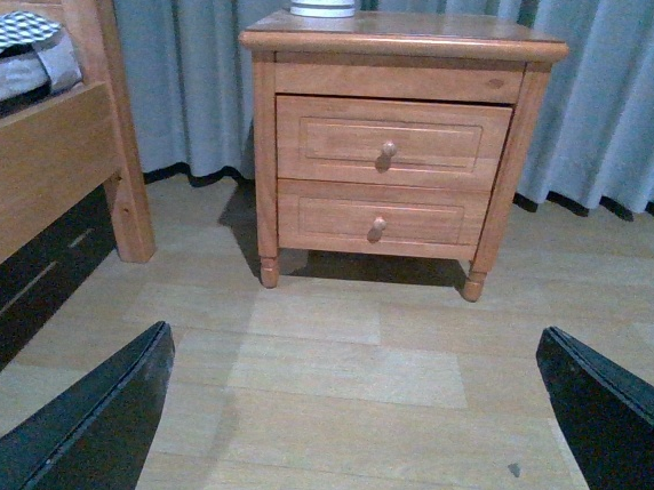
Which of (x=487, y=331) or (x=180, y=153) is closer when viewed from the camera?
(x=487, y=331)

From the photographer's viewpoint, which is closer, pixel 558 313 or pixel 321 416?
pixel 321 416

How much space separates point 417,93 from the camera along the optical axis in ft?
2.271

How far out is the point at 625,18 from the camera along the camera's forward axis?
983 millimetres

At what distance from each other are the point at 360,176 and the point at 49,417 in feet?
2.403

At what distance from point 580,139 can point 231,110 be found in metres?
0.879

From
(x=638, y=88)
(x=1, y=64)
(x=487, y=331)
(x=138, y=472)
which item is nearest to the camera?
(x=138, y=472)

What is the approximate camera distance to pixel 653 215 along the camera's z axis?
127.2 cm

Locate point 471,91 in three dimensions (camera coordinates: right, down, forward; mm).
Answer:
(216, -230, 688)

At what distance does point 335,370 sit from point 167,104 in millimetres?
828

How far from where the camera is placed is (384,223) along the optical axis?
2.702 ft

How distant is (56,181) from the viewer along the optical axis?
0.654 meters

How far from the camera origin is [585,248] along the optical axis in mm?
1106

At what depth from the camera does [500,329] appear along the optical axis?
0.846 meters

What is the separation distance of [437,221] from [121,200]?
0.597 metres

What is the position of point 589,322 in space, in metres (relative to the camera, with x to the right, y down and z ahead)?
(0.497, 0.147, 0.874)

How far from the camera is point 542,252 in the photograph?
1.077 m

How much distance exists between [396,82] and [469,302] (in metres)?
0.459

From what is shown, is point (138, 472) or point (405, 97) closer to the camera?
point (138, 472)

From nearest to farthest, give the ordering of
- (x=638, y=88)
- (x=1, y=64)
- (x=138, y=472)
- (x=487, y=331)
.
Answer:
1. (x=138, y=472)
2. (x=1, y=64)
3. (x=487, y=331)
4. (x=638, y=88)

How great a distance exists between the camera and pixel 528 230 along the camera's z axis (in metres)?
1.171

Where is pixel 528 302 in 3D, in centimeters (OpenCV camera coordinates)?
(40.2, 11.4, 91.8)

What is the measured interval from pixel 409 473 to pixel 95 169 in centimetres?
66.5
